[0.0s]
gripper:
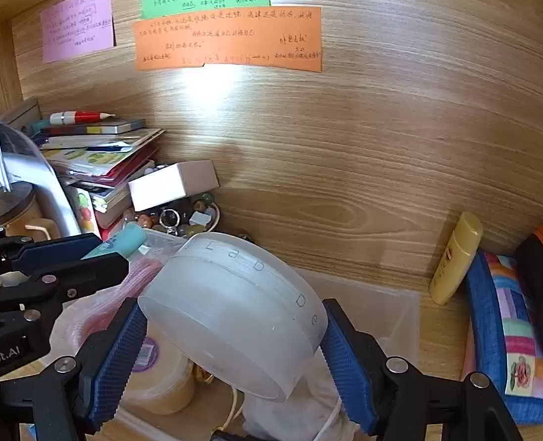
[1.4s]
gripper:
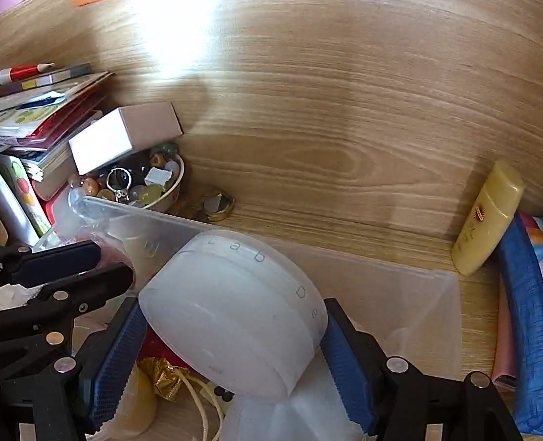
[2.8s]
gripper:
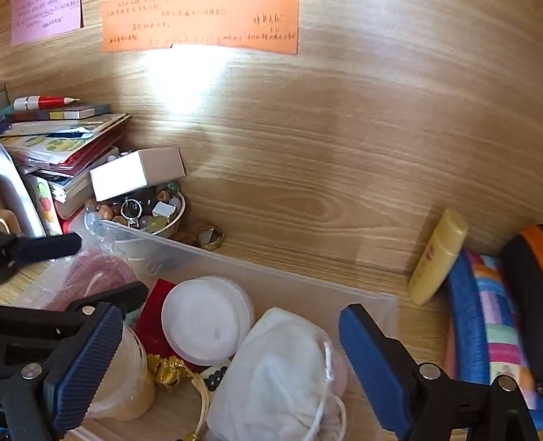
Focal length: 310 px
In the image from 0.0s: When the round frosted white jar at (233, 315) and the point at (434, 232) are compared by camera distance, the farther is the point at (434, 232).
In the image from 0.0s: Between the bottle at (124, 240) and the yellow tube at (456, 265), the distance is 0.296 m.
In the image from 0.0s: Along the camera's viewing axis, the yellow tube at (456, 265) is 0.269 m out.
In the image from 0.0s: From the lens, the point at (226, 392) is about 0.217 m away.
